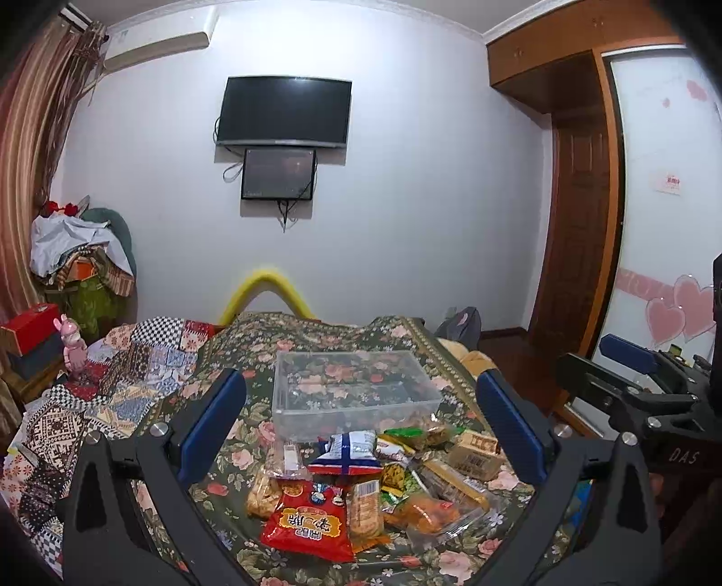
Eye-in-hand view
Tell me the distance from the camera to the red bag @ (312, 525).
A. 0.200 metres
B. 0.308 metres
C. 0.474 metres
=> A. 0.200 metres
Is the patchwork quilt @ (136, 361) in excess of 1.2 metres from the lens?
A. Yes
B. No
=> B. No
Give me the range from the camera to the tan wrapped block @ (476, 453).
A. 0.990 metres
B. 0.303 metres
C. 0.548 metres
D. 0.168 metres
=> B. 0.303 metres
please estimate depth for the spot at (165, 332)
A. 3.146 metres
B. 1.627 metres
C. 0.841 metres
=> C. 0.841 metres
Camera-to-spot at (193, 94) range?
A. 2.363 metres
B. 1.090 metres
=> B. 1.090 metres
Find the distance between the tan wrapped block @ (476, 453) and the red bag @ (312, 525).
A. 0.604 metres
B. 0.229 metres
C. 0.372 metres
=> B. 0.229 metres
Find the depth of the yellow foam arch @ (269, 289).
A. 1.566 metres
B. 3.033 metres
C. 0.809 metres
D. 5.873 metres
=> A. 1.566 metres
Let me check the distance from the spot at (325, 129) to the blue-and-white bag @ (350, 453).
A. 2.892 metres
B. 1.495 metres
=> B. 1.495 metres
